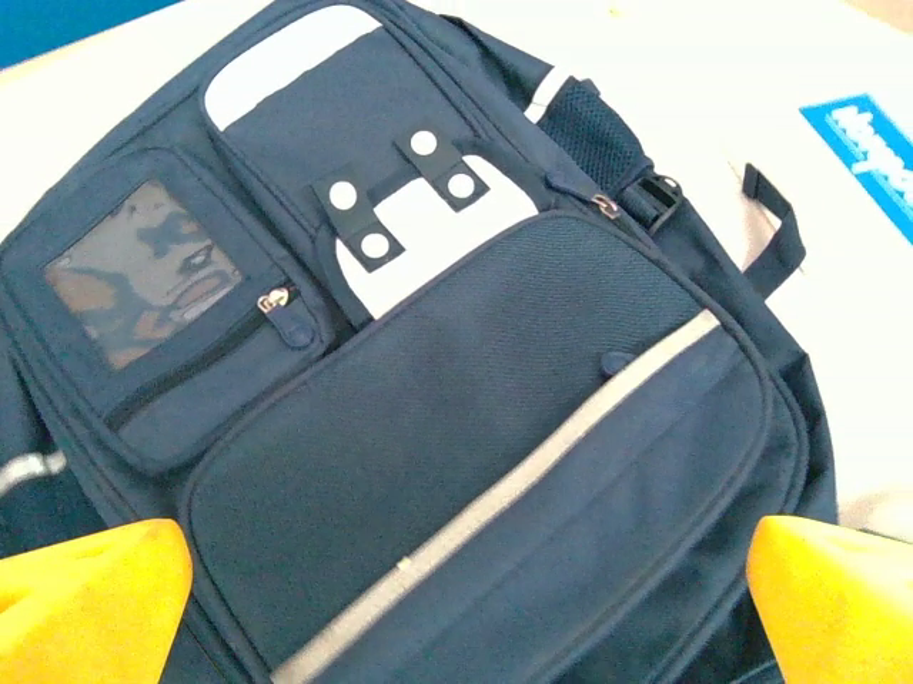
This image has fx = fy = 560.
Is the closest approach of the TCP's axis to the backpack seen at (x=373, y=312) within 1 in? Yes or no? No
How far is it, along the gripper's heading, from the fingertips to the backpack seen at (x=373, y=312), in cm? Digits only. 18.9
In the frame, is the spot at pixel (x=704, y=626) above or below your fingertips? Below
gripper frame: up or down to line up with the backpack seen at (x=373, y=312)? down
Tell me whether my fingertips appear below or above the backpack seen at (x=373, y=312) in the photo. Below
